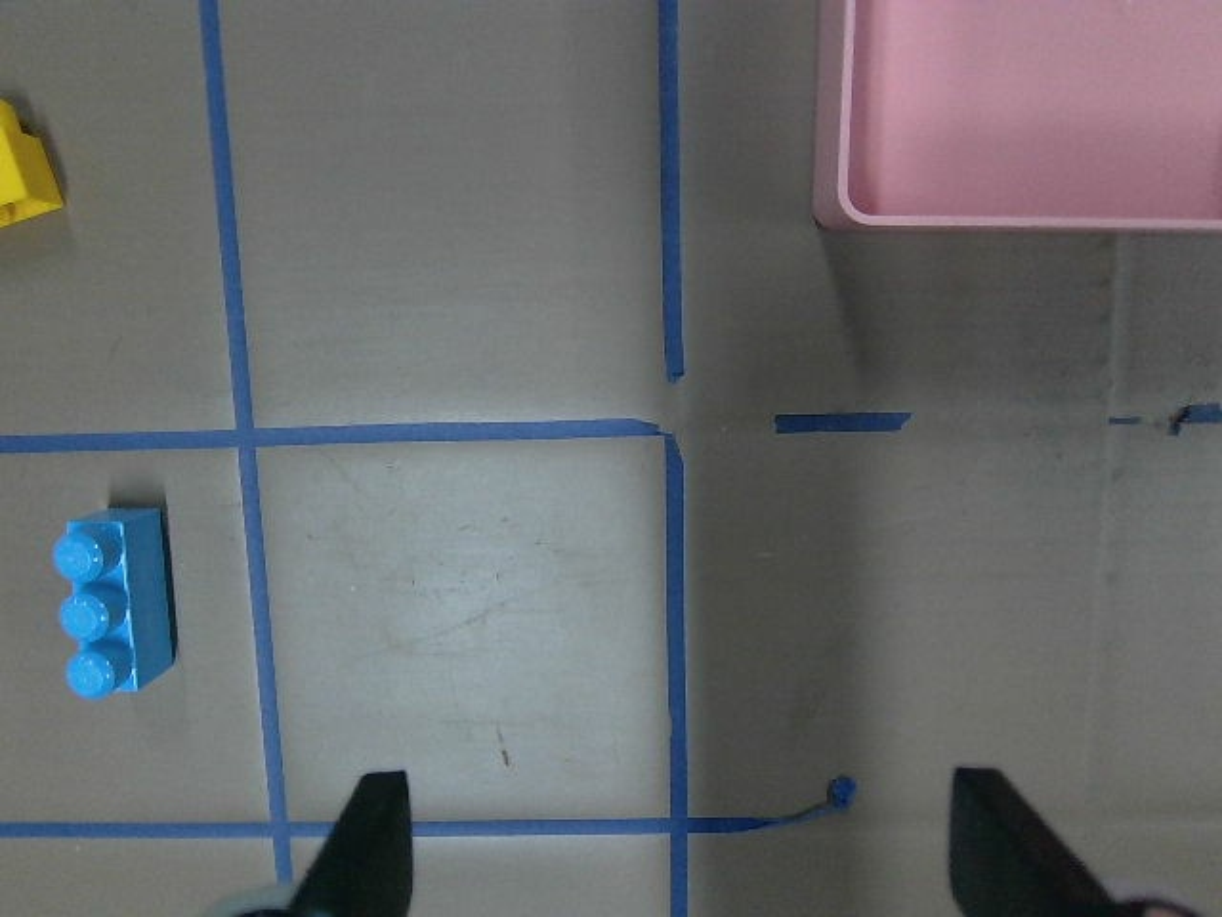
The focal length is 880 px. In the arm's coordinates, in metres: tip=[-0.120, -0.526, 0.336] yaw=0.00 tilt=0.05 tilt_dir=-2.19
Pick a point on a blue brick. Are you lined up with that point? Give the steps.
Blue brick: at (117, 608)
Going straight down, the gripper lands at: (656, 474)
Offset right in the image ≈ -0.293 m
Offset up in the image ≈ -0.066 m
Image right, in the arm's axes = (cos(yaw), sin(yaw)) = (cos(0.00), sin(0.00)) = (1.000, 0.000)
Image up, in the arm's axes = (-sin(yaw), cos(yaw)) = (0.000, 1.000)
Move = offset right * image right + offset up * image up = -0.293 * (1.000, 0.000) + (-0.066) * (0.000, 1.000) = (-0.293, -0.066) m
Goal = tip + move = (-0.120, -0.526) + (-0.293, -0.066) = (-0.413, -0.592) m
Distance to move = sqrt((-0.293)^2 + (-0.066)^2) = 0.300 m
Lined up (within 0.02 m)? 0.300 >= 0.02, so no
